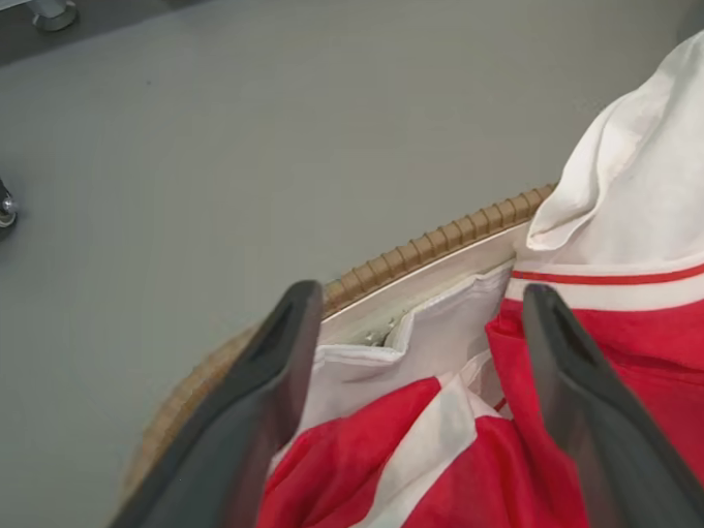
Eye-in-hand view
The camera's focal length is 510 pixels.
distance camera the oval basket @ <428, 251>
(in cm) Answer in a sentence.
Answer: From the lens, the oval basket @ <428, 251> is about 20.0 centimetres away.
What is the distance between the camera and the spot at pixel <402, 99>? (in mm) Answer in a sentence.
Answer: The spot at pixel <402, 99> is at a depth of 411 millimetres.
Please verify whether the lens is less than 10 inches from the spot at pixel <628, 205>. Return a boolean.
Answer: True
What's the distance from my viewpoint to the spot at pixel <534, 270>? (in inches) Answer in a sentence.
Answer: Along the camera's viewing axis, the spot at pixel <534, 270> is 8.1 inches out.
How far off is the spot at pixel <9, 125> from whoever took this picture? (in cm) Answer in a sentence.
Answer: The spot at pixel <9, 125> is at a depth of 42.2 centimetres.
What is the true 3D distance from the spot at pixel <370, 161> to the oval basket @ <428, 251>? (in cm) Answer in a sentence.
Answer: Between the spot at pixel <370, 161> and the oval basket @ <428, 251>, the distance is 20.5 centimetres.
